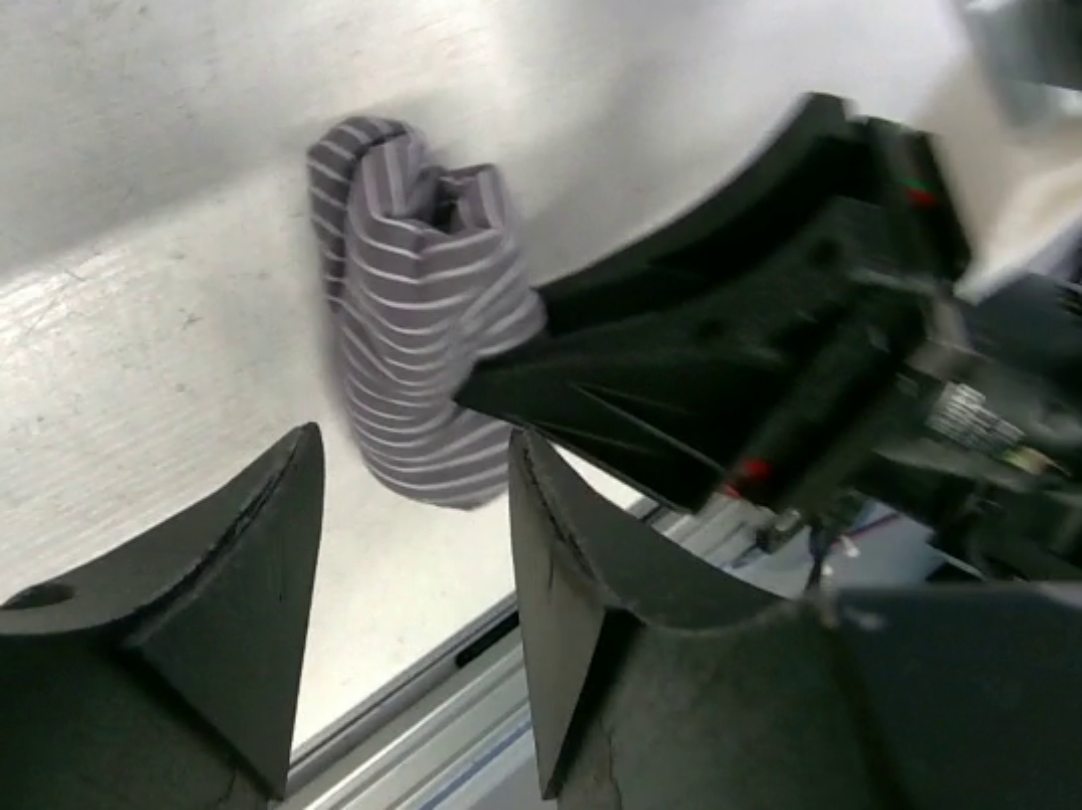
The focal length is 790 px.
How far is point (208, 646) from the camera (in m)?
0.078
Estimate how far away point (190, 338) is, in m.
0.221
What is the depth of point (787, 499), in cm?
21.1
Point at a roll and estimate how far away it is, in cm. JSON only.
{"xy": [421, 330], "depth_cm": 20.8}
